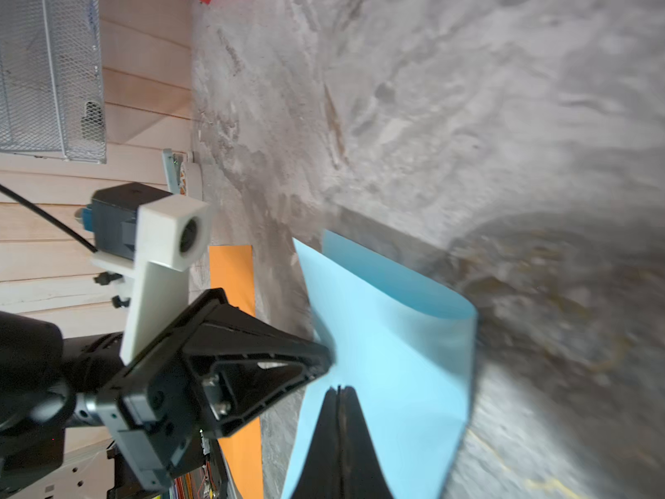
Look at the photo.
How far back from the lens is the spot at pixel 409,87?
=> 4.6 inches
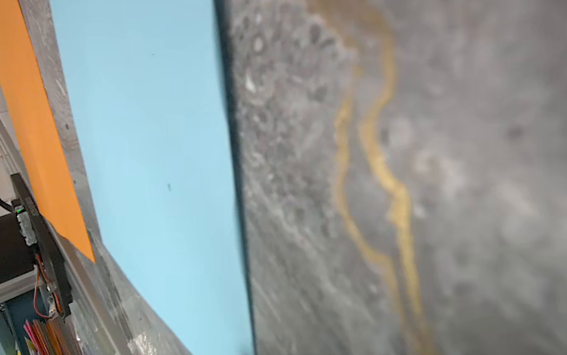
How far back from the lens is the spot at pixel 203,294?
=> 4.1 inches
